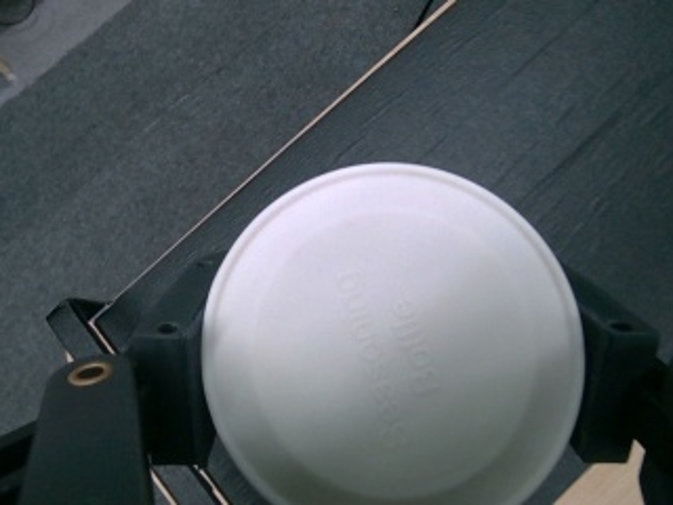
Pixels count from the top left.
Operator: quick check: point x=114, y=381 or point x=196, y=89 closer to cam? Answer in a sentence.
Robot: Point x=114, y=381 is the nearer one.
Operator: Compare the depth of point x=306, y=411 and point x=32, y=62. Which is farther? Answer in a sentence.
Robot: That's point x=32, y=62.
Operator: What distance is point x=51, y=45 from the camera at? I need it in m. Answer in a sentence.
Robot: I'd estimate 1.42 meters.
Operator: distance from camera to point x=324, y=91? I need it in m. Tell me briefly.
Robot: 1.33 meters.
Operator: If I'm looking through this camera, how far away is point x=345, y=375? I need it in m. Tell me briefly.
Robot: Approximately 0.08 meters.
Operator: What's the spatial distance between point x=114, y=381 and point x=51, y=45? I need it in m. Answer in a sentence.
Robot: My estimate is 1.75 meters.
Operator: What is the direct line distance between point x=306, y=411 and point x=32, y=62? I need it in m. Tell me briefly.
Robot: Looks like 1.76 meters.
